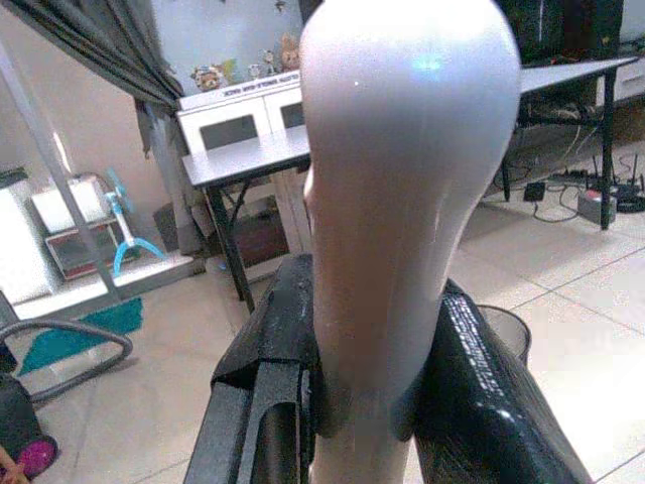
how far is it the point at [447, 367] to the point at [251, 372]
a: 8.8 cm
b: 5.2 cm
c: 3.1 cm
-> c: 3.1 cm
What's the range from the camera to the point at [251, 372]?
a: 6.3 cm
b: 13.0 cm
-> a: 6.3 cm
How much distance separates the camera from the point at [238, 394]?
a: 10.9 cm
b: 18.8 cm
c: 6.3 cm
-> c: 6.3 cm
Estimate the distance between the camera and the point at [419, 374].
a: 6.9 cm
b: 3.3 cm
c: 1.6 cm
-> a: 6.9 cm
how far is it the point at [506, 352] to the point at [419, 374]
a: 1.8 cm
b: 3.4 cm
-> a: 1.8 cm
